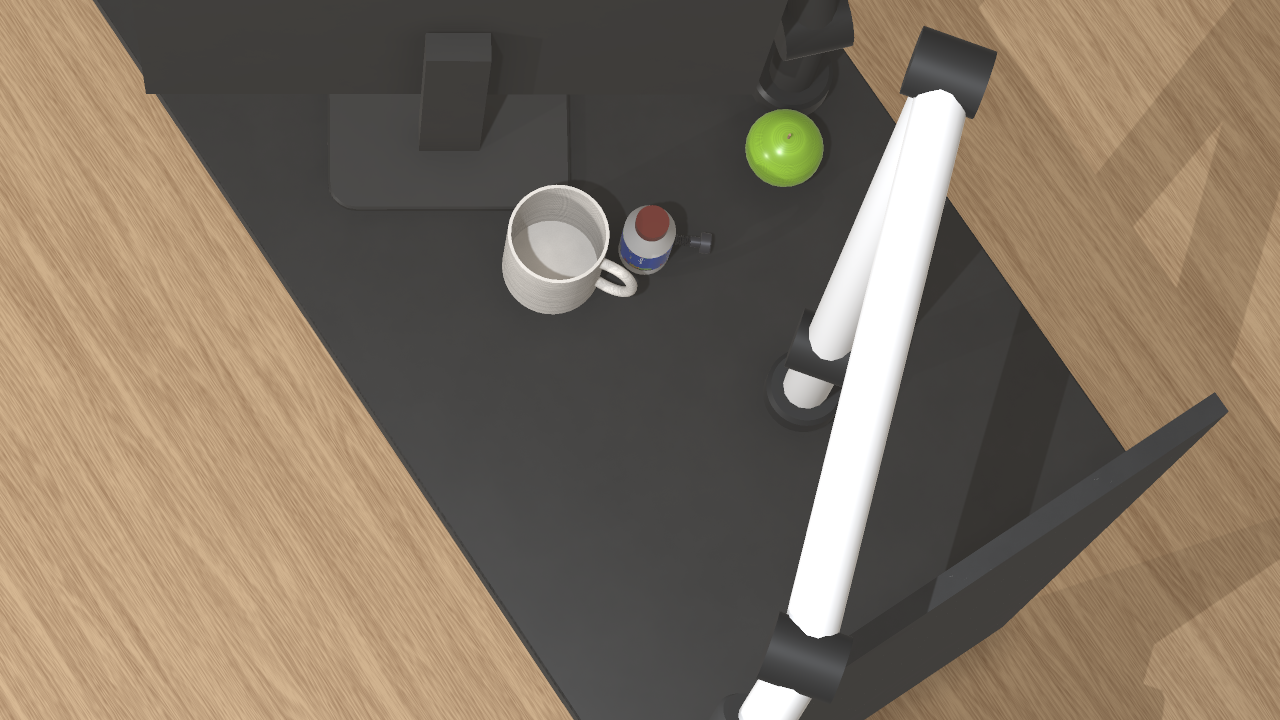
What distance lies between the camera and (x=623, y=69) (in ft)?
11.153

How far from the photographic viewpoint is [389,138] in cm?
353.8

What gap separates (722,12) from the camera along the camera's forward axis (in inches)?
127.98

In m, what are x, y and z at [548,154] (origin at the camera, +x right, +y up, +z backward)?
(-0.083, 0.187, -3.546)

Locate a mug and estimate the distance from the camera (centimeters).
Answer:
(559, 251), 353.3 centimeters

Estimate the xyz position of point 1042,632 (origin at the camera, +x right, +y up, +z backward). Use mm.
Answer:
(450, -305, -4354)

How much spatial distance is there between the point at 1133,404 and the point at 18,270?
1268mm

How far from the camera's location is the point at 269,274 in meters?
4.378

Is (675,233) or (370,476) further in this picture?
(370,476)

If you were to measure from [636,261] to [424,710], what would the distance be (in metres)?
0.942

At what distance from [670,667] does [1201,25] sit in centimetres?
141.0

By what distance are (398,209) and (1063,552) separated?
715mm

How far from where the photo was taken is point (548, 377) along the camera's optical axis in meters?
3.509

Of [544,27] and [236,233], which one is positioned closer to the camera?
[544,27]

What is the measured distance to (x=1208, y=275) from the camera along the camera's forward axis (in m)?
4.464

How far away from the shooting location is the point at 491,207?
11.587 ft

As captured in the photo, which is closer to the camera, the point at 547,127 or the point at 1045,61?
the point at 547,127

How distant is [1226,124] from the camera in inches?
177.45
